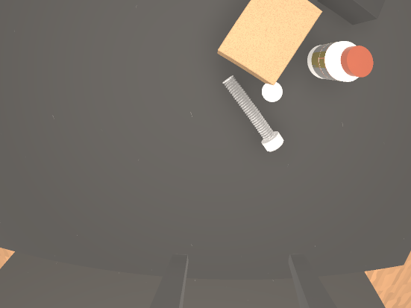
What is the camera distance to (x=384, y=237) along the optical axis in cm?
36.2

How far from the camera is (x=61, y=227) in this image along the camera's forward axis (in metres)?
0.38

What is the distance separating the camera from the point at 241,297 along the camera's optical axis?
0.50m

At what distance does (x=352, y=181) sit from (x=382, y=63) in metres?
0.17

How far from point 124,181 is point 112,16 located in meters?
0.22

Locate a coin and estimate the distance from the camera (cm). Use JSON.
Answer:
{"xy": [271, 91], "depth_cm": 29.6}

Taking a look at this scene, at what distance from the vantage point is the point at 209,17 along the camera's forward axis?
27.3cm

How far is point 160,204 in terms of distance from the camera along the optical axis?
354 mm

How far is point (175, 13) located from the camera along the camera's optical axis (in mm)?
273

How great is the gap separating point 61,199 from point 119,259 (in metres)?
0.14

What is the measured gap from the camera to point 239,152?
0.33 meters

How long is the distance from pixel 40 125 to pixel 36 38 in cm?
12.7

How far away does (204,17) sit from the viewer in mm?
273

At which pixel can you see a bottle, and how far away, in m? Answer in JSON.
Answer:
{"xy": [340, 61], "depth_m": 0.209}

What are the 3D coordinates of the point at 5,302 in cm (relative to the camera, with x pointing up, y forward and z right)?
(-34.1, 40.4, -48.6)

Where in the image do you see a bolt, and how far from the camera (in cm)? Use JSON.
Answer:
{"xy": [247, 106], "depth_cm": 28.8}

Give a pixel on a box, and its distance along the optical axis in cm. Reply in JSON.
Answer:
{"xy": [269, 31], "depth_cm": 22.6}

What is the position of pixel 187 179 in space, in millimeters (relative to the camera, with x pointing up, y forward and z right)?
(-34, 340, -24)
